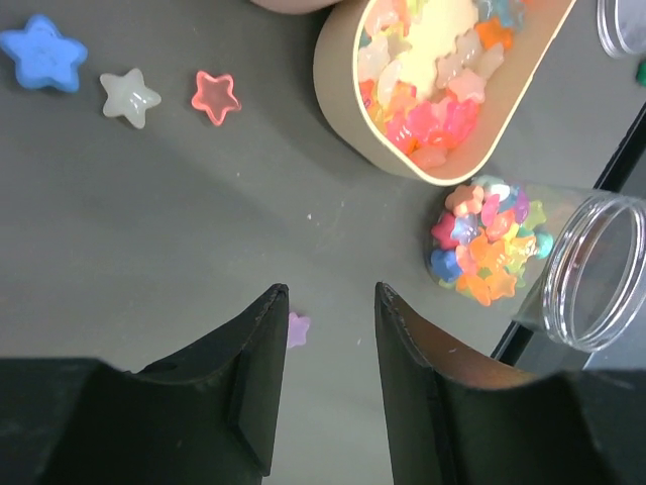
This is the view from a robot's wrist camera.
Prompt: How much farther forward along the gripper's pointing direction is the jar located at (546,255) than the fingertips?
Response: 4.1 centimetres

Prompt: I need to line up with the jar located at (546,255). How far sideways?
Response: 10.8 centimetres right

